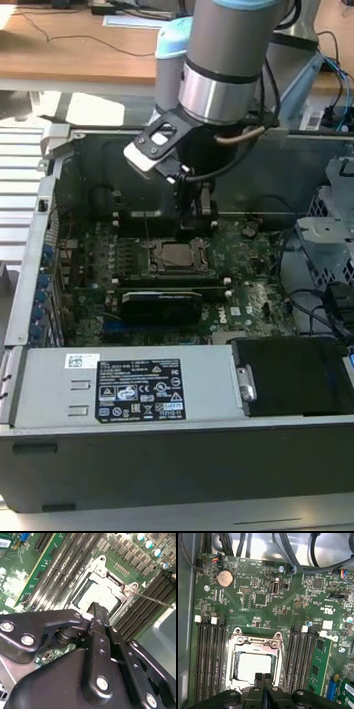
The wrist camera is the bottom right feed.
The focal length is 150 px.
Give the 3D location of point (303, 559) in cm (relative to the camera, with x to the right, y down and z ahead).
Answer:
(5.1, -8.5, 20.6)

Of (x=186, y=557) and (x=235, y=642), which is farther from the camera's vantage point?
(x=235, y=642)

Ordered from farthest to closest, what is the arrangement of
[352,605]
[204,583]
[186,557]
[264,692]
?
[352,605] > [204,583] > [186,557] > [264,692]

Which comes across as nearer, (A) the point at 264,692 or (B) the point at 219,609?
(A) the point at 264,692

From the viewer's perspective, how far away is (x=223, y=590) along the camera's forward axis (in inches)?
7.45

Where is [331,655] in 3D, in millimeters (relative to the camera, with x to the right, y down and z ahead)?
(93, 50, 212)

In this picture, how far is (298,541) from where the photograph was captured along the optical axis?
20.3 cm

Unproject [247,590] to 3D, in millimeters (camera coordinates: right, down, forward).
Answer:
(-25, -40, 192)

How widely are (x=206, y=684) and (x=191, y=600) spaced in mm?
120

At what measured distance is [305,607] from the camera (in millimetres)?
201

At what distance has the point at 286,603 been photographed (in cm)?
19.8

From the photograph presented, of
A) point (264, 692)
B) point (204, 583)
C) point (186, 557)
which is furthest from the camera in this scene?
point (204, 583)

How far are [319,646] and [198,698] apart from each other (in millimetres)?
184

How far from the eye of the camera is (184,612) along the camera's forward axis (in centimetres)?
16.9

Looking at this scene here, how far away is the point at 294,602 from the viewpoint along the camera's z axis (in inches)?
7.85

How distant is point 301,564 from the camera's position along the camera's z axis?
207 millimetres

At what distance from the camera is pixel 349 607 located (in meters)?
0.207

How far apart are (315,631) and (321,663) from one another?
0.041 meters

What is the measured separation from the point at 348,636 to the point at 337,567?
0.096m

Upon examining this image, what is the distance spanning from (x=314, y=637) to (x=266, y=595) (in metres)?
0.086

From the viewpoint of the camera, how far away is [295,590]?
0.198 meters

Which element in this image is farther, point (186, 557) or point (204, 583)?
point (204, 583)

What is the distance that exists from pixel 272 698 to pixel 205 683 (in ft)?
0.456
